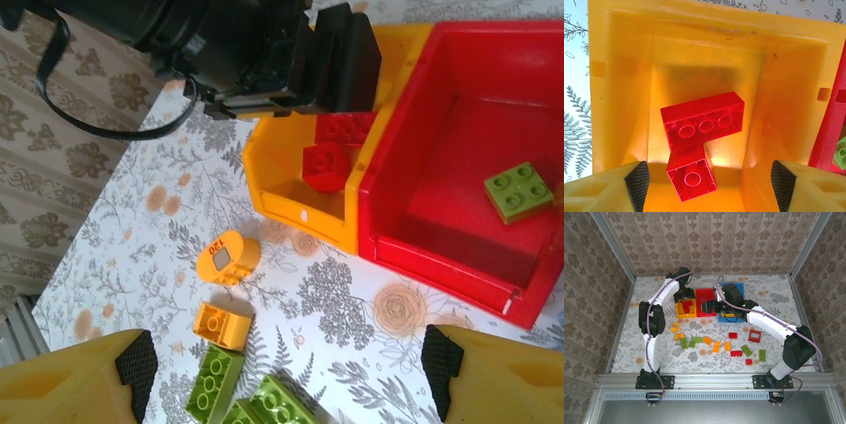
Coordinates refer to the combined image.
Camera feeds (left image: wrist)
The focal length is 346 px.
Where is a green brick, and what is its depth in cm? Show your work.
Location: (518, 192)
Endpoints: (509, 170), (529, 215)
Apparent span = sqrt((529 - 509)^2 + (215 - 170)^2) = 49 px
Actual span ≈ 3.4 cm
Depth = focal length * actual span / apparent span = 346 * 3.4 / 49 = 24.0 cm
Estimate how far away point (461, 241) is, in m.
0.26
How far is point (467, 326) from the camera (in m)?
0.25
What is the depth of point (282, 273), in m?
0.34
